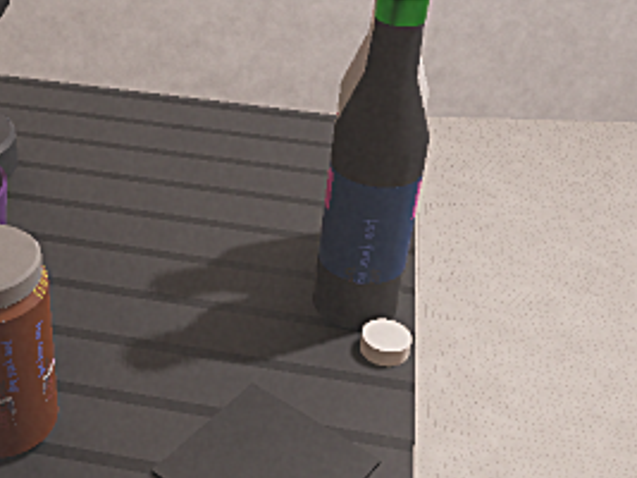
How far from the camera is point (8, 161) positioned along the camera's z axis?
73.5 centimetres

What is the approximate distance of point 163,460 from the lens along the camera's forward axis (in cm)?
51.9

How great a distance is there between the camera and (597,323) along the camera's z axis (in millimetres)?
2173

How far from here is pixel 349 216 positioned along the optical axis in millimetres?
590

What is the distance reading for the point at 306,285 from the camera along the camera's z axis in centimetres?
67.2
